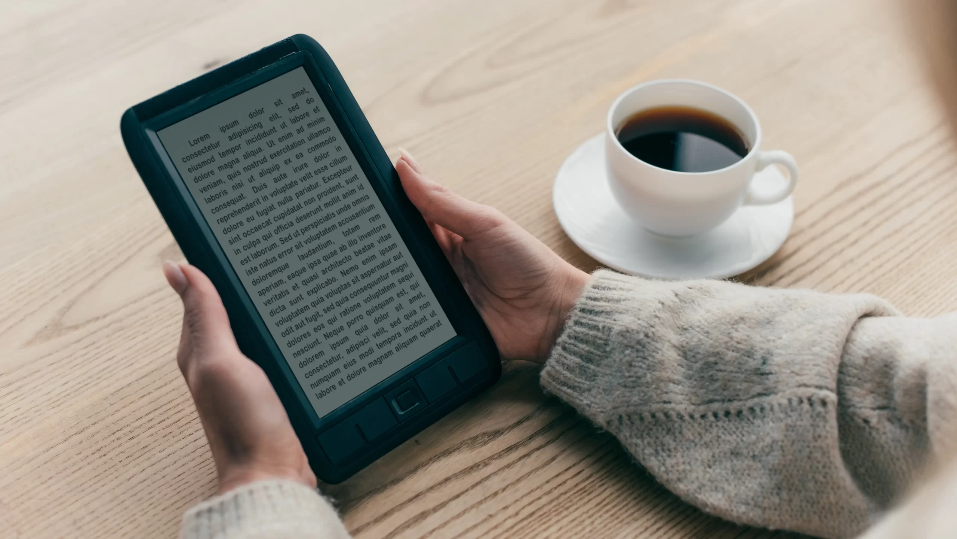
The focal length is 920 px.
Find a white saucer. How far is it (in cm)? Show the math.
Location: (655, 249)
Endpoints: (552, 203), (778, 247)
Size in pixels = √((778 - 552)² + (247 - 203)²) = 230 px
True size ≈ 13.3 cm
Depth = focal length × true size / size in pixels = 920 × 13.3 / 230 = 53.2 cm
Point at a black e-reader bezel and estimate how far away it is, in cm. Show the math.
Location: (251, 333)
Endpoints: (201, 76), (419, 429)
Size in pixels = √((419 - 201)² + (429 - 76)²) = 415 px
True size ≈ 20.0 cm
Depth = focal length × true size / size in pixels = 920 × 20.0 / 415 = 44.3 cm
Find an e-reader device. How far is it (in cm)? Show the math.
Location: (312, 249)
Endpoints: (209, 73), (419, 430)
Size in pixels = √((419 - 209)² + (430 - 73)²) = 414 px
True size ≈ 20.0 cm
Depth = focal length × true size / size in pixels = 920 × 20.0 / 414 = 44.4 cm
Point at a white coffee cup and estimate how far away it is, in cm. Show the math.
Location: (689, 189)
Endpoints: (605, 149), (794, 183)
Size in pixels = √((794 - 605)² + (183 - 149)²) = 192 px
True size ≈ 10.6 cm
Depth = focal length × true size / size in pixels = 920 × 10.6 / 192 = 50.8 cm
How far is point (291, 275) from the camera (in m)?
0.440
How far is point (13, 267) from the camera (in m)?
0.518
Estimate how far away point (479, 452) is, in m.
0.452
